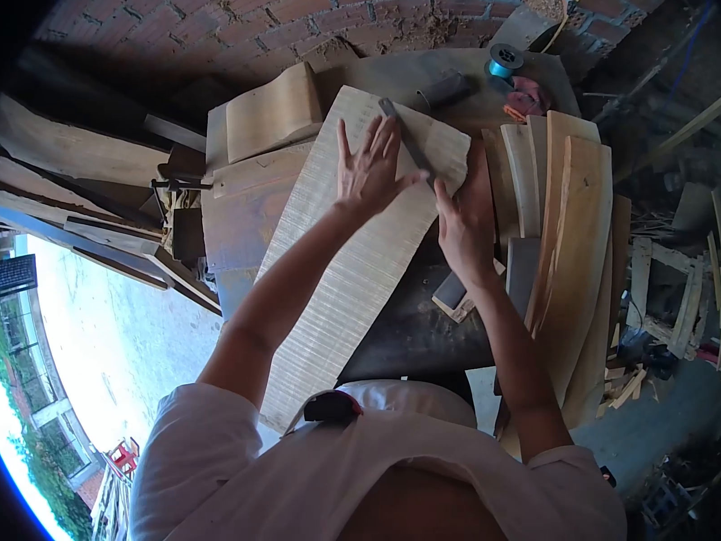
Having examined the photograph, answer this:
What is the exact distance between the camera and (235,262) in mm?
571

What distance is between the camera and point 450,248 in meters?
0.36

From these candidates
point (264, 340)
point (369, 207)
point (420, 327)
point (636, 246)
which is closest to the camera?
point (264, 340)

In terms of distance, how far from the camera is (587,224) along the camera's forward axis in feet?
1.02

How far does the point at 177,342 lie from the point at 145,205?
1.03 meters

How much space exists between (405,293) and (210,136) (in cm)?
61.2

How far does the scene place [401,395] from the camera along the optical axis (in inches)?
16.22

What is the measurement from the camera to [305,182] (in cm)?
45.2

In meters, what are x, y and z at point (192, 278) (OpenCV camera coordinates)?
(-0.651, 0.030, 0.929)

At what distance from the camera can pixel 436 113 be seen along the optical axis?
1.420ft

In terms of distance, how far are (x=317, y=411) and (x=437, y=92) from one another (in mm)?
528

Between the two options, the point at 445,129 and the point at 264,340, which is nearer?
the point at 264,340

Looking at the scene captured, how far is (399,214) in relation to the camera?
1.431ft

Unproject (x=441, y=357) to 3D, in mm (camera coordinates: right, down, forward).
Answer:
(159, 175, 520)

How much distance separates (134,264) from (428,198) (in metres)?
1.69

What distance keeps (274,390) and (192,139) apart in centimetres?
78.6

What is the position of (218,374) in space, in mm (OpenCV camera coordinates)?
(-137, 96, 225)

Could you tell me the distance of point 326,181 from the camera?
445 millimetres

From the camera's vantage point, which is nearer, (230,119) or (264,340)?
(264,340)

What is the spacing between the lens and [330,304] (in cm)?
50.0

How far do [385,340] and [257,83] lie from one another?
3.217 ft

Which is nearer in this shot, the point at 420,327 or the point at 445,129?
the point at 445,129

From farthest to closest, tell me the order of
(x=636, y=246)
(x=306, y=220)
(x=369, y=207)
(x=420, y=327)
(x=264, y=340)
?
1. (x=636, y=246)
2. (x=420, y=327)
3. (x=306, y=220)
4. (x=369, y=207)
5. (x=264, y=340)
